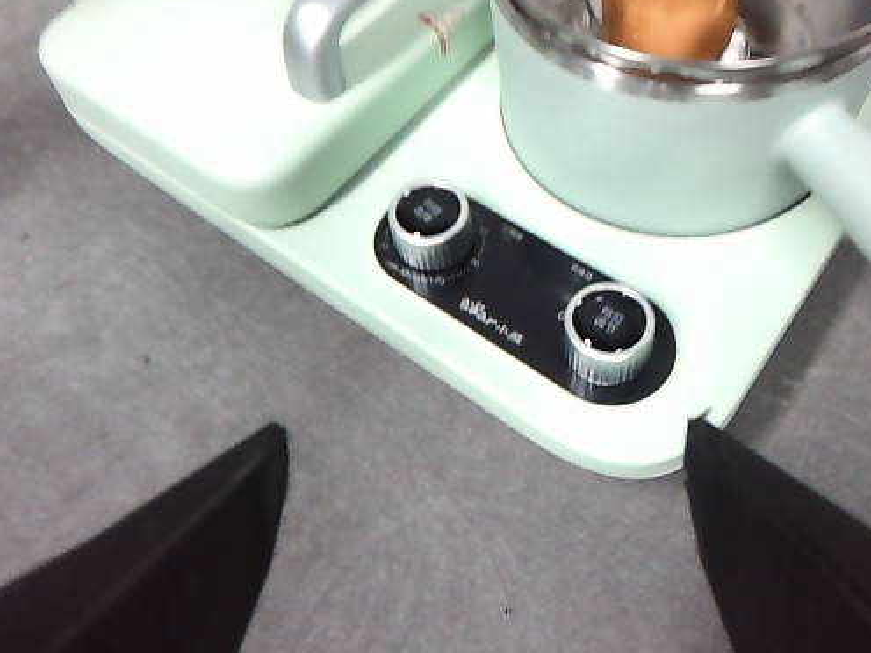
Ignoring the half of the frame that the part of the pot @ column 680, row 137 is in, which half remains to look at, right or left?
left
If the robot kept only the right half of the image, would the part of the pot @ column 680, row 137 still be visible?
yes
